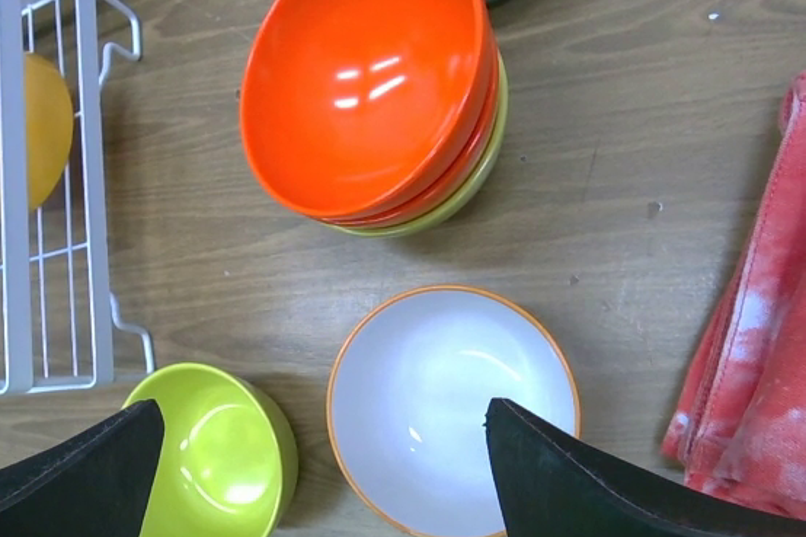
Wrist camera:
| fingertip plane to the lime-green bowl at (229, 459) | 8.7 centimetres |
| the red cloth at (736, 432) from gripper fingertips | 15.7 centimetres |
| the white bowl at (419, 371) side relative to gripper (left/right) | right |
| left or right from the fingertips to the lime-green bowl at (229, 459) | left |
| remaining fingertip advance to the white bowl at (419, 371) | 9.5 centimetres |
